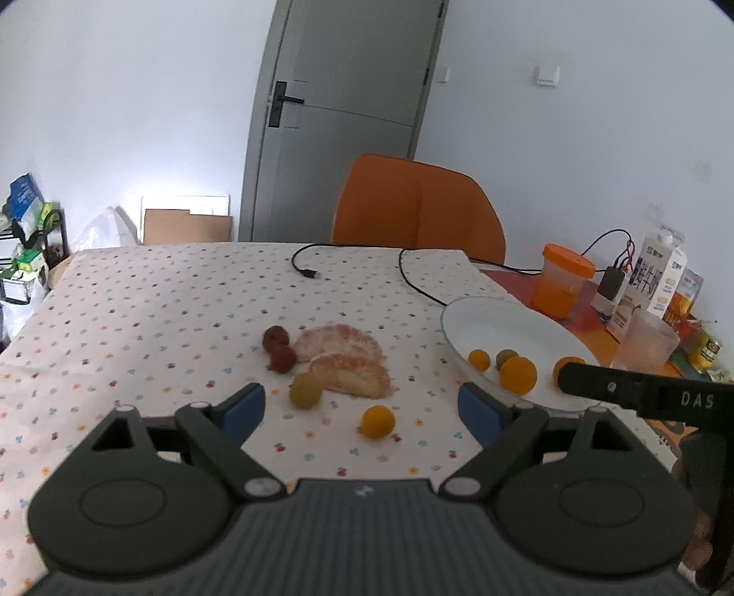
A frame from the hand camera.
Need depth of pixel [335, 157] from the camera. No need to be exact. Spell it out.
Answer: one hundred sixty-two centimetres
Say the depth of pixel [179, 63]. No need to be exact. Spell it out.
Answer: one hundred ten centimetres
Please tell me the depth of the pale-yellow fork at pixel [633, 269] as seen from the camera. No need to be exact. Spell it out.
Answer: pale-yellow fork not found
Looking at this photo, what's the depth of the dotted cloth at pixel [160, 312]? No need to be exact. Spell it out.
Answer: thirty-two centimetres
